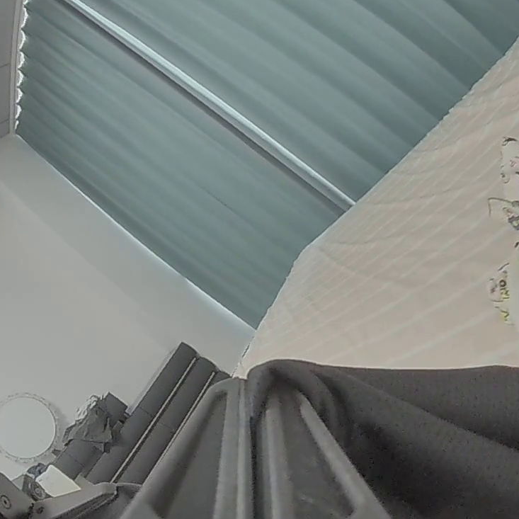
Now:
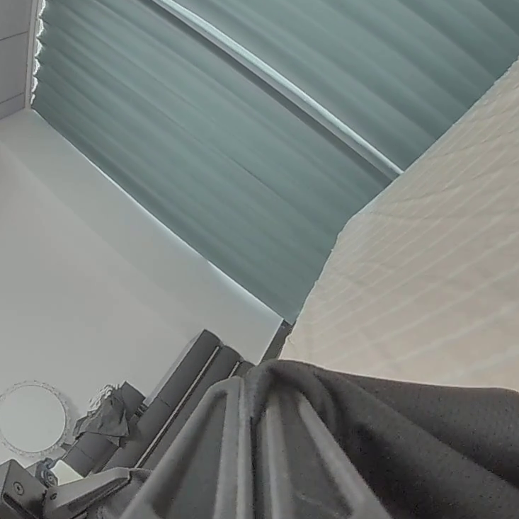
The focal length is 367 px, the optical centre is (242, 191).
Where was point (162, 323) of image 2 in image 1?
[143, 336]
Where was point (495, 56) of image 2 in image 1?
[438, 100]
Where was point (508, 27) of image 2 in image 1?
[450, 74]
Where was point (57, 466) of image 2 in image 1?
[47, 472]
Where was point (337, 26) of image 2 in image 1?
[290, 71]
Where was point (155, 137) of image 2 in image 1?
[131, 165]
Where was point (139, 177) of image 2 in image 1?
[118, 200]
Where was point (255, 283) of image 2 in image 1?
[229, 298]
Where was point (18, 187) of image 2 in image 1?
[5, 209]
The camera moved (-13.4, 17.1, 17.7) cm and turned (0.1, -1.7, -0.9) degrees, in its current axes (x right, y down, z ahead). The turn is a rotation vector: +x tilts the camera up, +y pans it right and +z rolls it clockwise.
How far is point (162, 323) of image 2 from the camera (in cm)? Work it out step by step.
Same point in image 1: (143, 336)
Lens distortion: too large to triangulate
Estimated depth: about 272.2 cm
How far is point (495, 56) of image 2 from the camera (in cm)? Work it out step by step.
Same point in image 1: (438, 100)
Lens distortion: too large to triangulate
Estimated depth: about 129.5 cm
